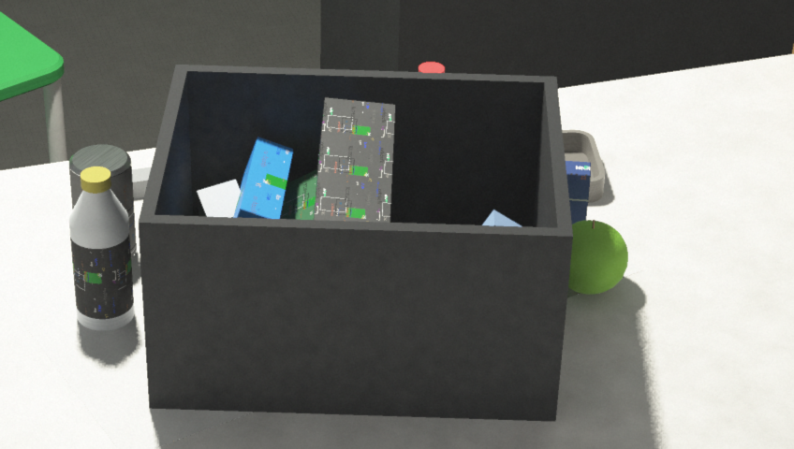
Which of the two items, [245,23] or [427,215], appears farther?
[245,23]

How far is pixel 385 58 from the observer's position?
324.2 cm

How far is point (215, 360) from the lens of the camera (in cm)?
183.5

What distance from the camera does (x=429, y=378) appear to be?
1.842 m

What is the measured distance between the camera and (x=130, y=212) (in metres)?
2.047

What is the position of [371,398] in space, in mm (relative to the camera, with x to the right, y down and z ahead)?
(-25, 170, 1857)

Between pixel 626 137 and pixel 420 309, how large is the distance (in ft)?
2.023

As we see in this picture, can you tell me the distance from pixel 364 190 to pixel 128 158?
0.311 metres

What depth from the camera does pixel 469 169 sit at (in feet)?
6.714

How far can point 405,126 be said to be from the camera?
201.8 centimetres

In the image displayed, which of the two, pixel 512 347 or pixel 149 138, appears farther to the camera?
pixel 149 138

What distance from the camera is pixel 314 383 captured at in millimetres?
1848

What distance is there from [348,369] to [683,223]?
0.520 metres

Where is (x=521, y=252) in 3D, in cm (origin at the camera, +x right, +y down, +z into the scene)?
(11.5, 2.6, 175.7)

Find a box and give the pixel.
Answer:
[264,181]

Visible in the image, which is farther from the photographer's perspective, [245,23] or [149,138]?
[245,23]

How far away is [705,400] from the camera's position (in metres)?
1.902

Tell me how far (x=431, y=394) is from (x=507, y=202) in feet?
0.986
